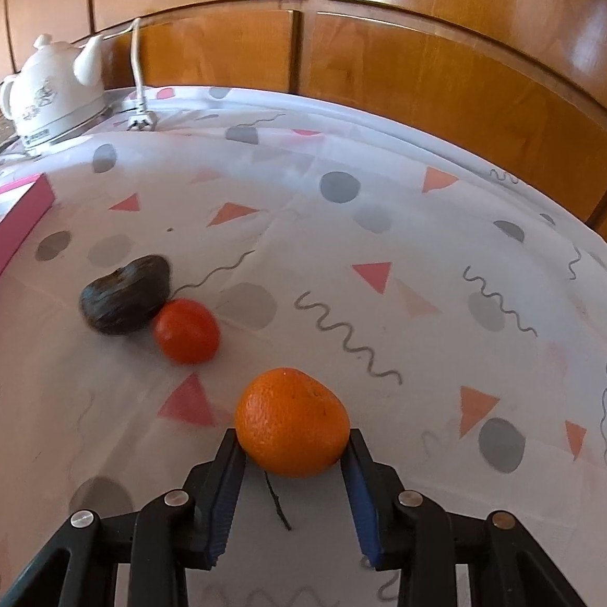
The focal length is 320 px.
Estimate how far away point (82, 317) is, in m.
0.150
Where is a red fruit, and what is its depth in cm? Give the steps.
Location: (187, 332)
Opposite edges: (162, 308), (212, 357)
Span in pixels = √((212 − 162)² + (357 − 308)²) = 70 px
True span ≈ 3.1 cm
Distance from the camera = focal length × true span / span in pixels = 320 × 3.1 / 70 = 14.2 cm
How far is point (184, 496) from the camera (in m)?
0.073
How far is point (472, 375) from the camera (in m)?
0.154
